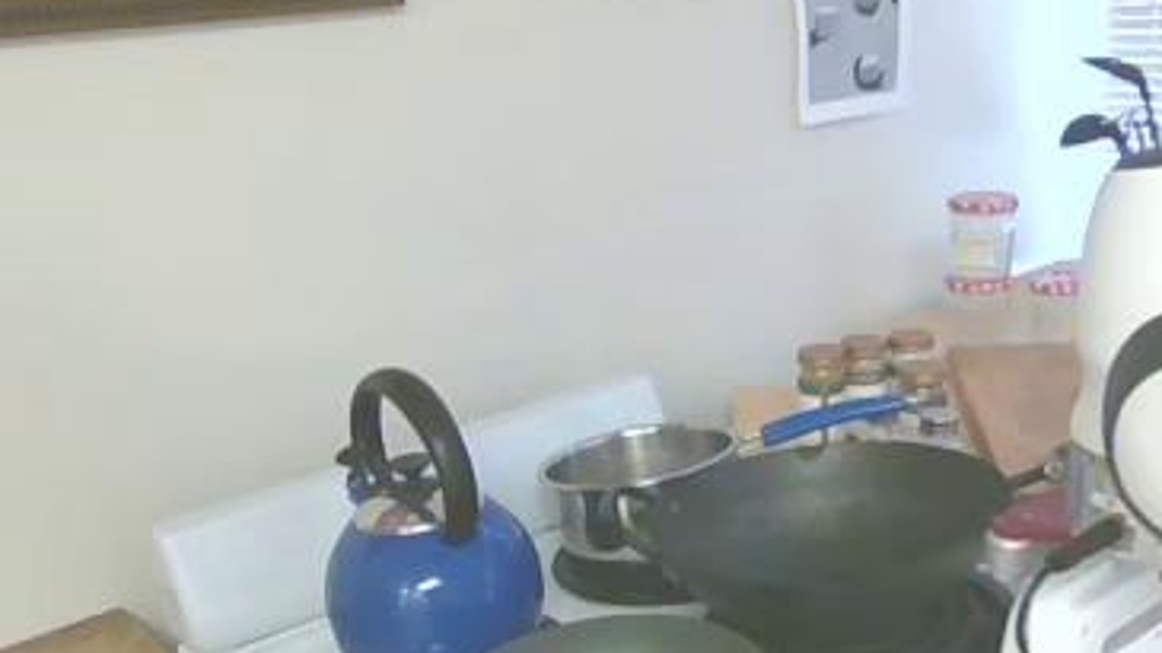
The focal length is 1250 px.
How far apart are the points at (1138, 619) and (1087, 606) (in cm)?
5.0
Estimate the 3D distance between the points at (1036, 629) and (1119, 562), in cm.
5.4
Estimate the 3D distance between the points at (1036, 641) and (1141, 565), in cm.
6.3
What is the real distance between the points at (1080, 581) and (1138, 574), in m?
0.030
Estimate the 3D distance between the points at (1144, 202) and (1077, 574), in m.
0.162
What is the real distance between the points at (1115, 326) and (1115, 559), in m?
0.108
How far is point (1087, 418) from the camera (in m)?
0.561
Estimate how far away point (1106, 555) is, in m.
0.563
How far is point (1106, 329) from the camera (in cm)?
53.2
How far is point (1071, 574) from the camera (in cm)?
55.0
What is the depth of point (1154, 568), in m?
0.565
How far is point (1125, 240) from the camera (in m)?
0.514
